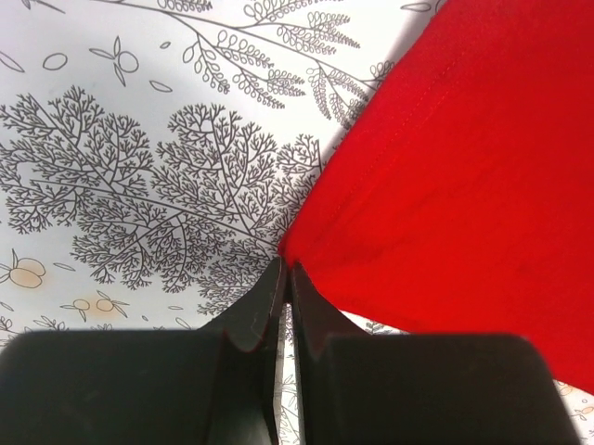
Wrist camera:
- Give the depth of the spot at pixel (398, 111) relative to the camera.
A: 4 centimeters
B: 12 centimeters
C: 7 centimeters
- B
- Guess how far the spot at pixel (481, 280) is from the lens.
A: 8 centimeters
B: 37 centimeters
C: 17 centimeters
D: 4 centimeters
- C
- Which one is closer to the lens, the spot at pixel (503, 153) or the spot at pixel (18, 116), in this image?
A: the spot at pixel (18, 116)
B: the spot at pixel (503, 153)
- A
